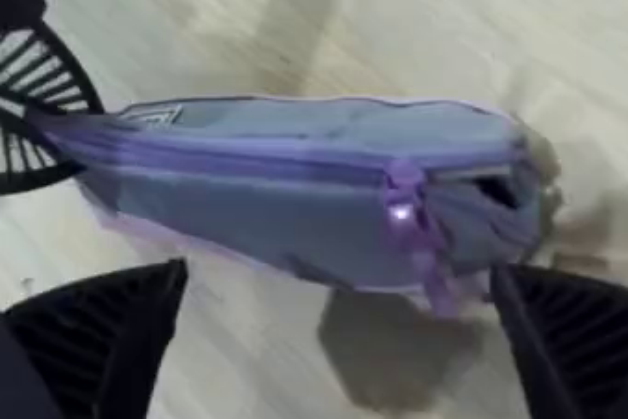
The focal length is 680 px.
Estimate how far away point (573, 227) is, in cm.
28.5
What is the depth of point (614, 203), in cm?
27.9
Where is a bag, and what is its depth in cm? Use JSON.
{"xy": [375, 195], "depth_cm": 21.4}
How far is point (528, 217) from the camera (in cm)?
25.1
